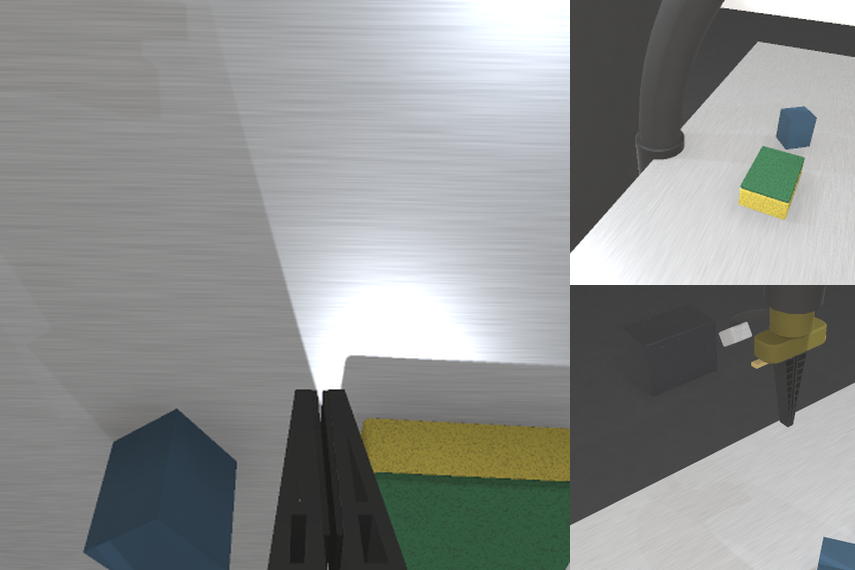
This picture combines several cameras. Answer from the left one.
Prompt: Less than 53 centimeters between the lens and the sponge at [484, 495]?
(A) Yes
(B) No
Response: A

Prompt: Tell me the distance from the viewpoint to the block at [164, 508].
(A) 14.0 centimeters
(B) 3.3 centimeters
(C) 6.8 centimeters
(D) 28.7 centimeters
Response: D

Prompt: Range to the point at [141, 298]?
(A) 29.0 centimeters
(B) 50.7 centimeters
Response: A

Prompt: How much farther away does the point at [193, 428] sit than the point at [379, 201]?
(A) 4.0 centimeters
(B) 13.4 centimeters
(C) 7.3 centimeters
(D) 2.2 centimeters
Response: C

